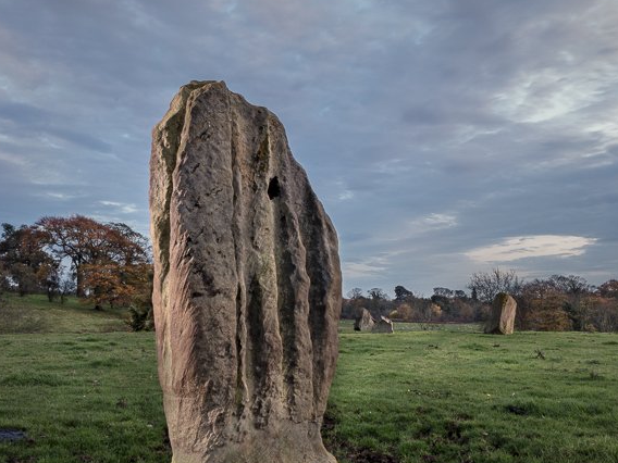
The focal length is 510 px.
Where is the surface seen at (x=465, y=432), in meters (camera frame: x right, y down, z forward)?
(3.52, 4.53, 11.04)

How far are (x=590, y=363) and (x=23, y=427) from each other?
20.1 m

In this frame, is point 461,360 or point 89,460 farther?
point 461,360

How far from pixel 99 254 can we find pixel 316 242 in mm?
66757

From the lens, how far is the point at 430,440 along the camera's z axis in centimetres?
1077

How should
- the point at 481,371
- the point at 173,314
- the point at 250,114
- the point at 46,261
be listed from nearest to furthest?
the point at 173,314 → the point at 250,114 → the point at 481,371 → the point at 46,261

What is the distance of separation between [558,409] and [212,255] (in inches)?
390

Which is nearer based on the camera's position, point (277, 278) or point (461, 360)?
point (277, 278)

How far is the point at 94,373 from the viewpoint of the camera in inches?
733

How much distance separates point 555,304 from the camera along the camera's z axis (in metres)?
56.6

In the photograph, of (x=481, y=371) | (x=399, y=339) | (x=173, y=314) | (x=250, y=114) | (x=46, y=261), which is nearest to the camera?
(x=173, y=314)

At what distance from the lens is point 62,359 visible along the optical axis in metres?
21.7

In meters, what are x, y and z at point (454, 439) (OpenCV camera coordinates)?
(3.20, 4.59, 10.79)

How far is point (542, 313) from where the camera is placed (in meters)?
55.3

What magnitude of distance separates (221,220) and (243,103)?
2.74 metres

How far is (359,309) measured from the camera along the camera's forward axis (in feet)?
168

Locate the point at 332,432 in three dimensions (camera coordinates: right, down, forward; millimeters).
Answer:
(562, 4685, 11781)

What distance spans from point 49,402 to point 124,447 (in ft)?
14.3

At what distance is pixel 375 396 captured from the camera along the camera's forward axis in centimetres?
1497

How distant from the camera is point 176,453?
8213 mm

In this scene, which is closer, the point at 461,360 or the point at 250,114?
the point at 250,114

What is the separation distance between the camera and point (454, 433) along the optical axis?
11.2 metres

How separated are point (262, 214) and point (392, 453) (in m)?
5.54
